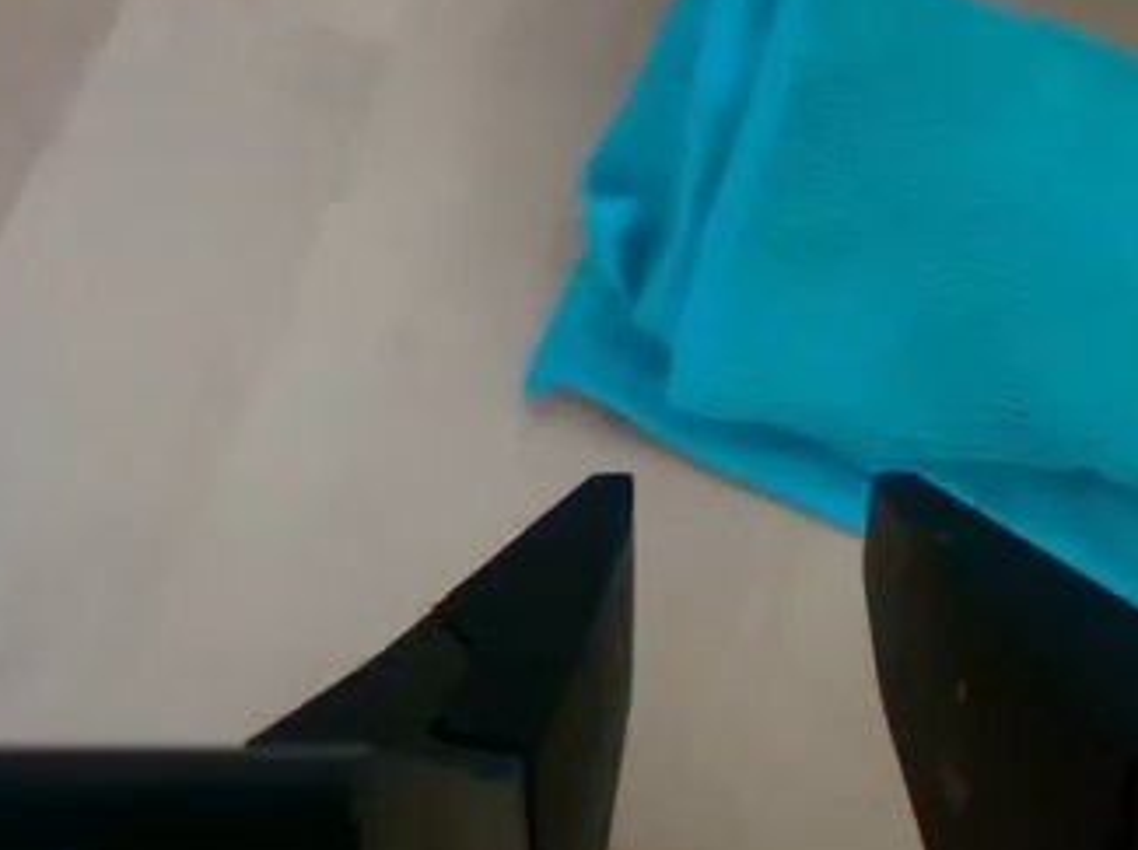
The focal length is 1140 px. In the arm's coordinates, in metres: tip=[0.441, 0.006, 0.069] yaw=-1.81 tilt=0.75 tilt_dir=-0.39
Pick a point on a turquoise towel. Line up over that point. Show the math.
Turquoise towel: at (992, 260)
Going straight down, the gripper lands at: (652, 637)
Gap right in the image ≈ 0.051 m
Gap up in the image ≈ 0.055 m
Image right, in the arm's axes = (cos(yaw), sin(yaw)) = (cos(-1.81), sin(-1.81)) = (-0.237, -0.972)
Image up, in the arm's axes = (-sin(yaw), cos(yaw)) = (0.972, -0.237)
Move = gap right · image right + gap up · image up = 0.051 · (-0.237, -0.972) + 0.055 · (0.972, -0.237) = (0.041, -0.063) m
Goal = tip + move = (0.441, 0.006) + (0.041, -0.063) = (0.482, -0.057) m
Length of the move = √(0.041² + (-0.063)²) = 0.075 m
Lined up before the move (within 0.02 m)? 0.075 ≥ 0.02, so no
